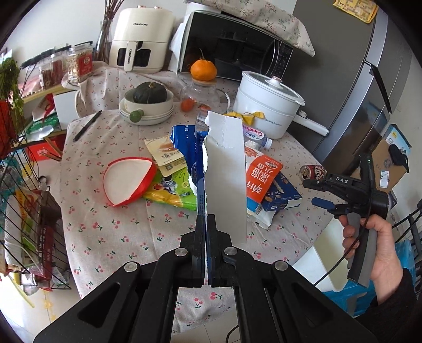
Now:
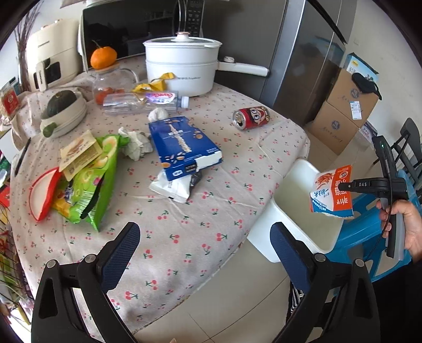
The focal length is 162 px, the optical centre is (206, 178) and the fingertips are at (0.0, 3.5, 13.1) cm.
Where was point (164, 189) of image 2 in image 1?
[253, 215]
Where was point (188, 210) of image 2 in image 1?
[267, 235]
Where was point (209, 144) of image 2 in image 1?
[293, 190]
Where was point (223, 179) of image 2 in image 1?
[290, 218]
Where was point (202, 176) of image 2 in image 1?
[278, 212]
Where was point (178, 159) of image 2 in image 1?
[277, 197]
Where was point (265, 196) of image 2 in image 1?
[313, 238]
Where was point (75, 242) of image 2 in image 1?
[163, 240]
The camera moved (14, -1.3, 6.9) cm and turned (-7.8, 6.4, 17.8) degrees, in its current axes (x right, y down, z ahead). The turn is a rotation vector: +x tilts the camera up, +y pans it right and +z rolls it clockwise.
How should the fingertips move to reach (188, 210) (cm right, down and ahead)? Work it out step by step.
In image 1: (267, 235)
Lens distortion: too large to triangulate
Depth by eye ≈ 24.9 cm
Right of the camera = (x - centre x) × depth / focal length = (188 - 206) × 24.9 / 162 = -2.8 cm
Down from the camera = (y - centre y) × depth / focal length = (210 - 178) × 24.9 / 162 = 4.9 cm
Offset = (right, down, depth) - fingertips = (-2.8, 4.9, 24.9) - (0.0, 3.5, 13.1) = (-2.8, 1.4, 11.8) cm
Would closing now pinch that exact spot? no
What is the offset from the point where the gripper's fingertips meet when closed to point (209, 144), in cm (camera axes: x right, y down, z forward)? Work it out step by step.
In image 1: (293, 190)
Lens distortion: too large to triangulate
Depth by eye ≈ 26.0 cm
Right of the camera = (x - centre x) × depth / focal length = (209 - 206) × 26.0 / 162 = 0.5 cm
Down from the camera = (y - centre y) × depth / focal length = (144 - 178) × 26.0 / 162 = -5.5 cm
Offset = (right, down, depth) - fingertips = (0.5, -5.5, 26.0) - (0.0, 3.5, 13.1) = (0.5, -9.0, 12.9) cm
Would closing now pinch that exact spot? no
